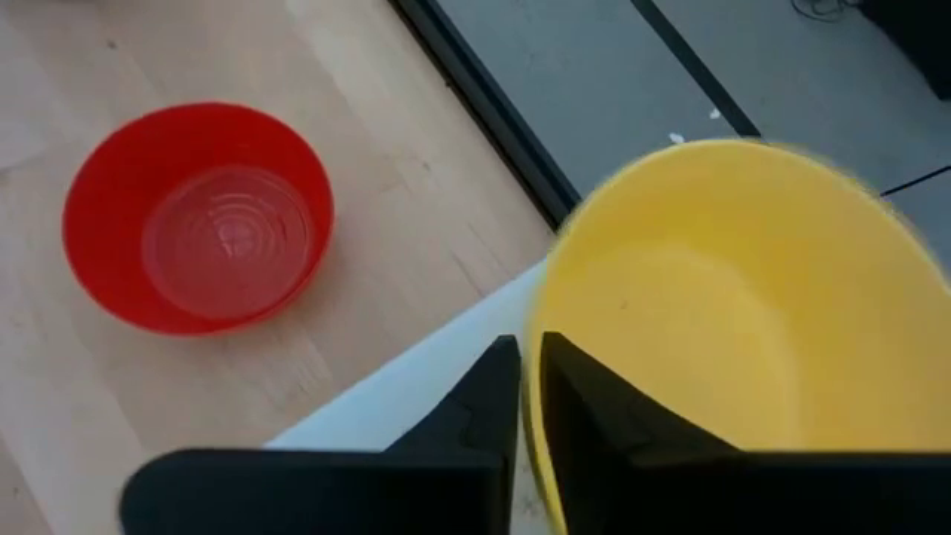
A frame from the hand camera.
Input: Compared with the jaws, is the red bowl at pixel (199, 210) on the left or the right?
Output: Left for the red bowl at pixel (199, 210).
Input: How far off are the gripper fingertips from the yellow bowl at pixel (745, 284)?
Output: Distance is 8.1 centimeters.
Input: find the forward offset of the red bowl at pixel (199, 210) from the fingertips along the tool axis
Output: About 16.7 centimeters, forward only.
